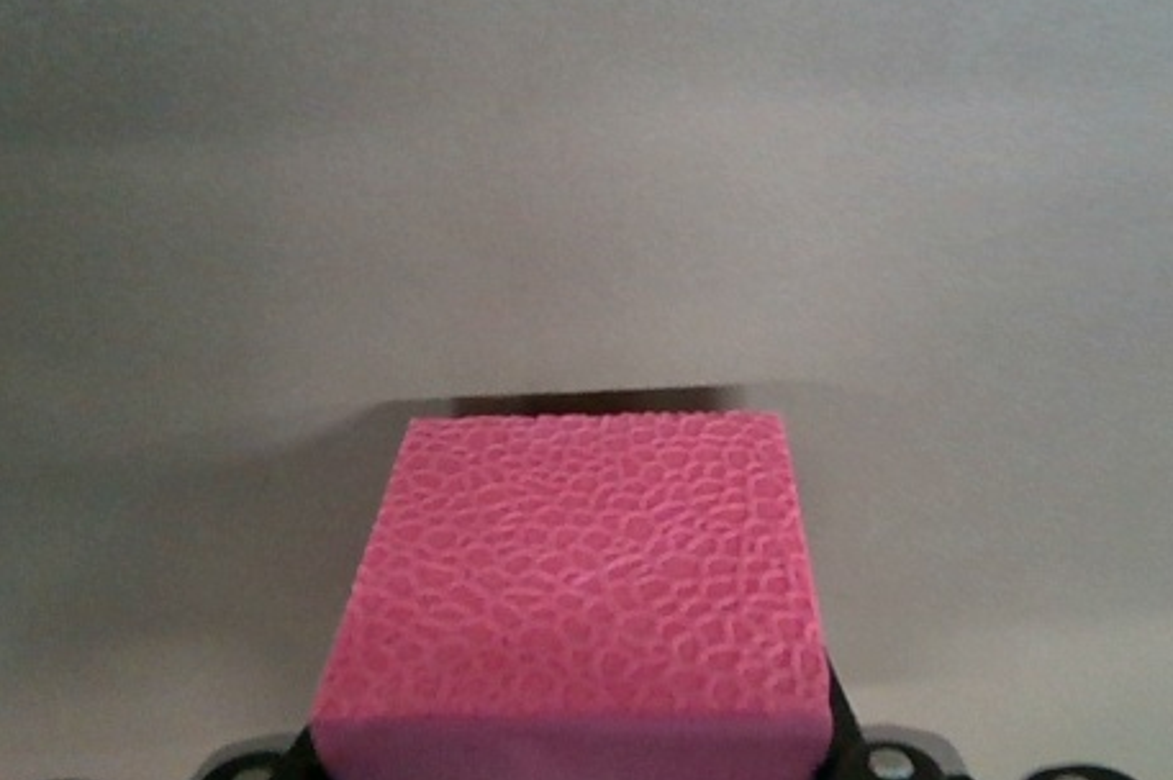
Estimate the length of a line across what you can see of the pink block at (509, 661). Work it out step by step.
True span ≈ 5.9 cm
Endpoints: (329, 661), (825, 661)
Span in pixels = 825 - 329 = 496 px
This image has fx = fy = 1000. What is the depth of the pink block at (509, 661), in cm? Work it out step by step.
Distance = focal length · true span / span in pixels = 1000 · 5.9 / 496 = 11.9 cm
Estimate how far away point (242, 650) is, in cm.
19.2
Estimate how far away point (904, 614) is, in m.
0.202
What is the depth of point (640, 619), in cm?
12.4
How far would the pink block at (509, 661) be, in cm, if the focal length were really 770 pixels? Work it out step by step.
Distance = focal length · true span / span in pixels = 770 · 5.9 / 496 = 9.2 cm
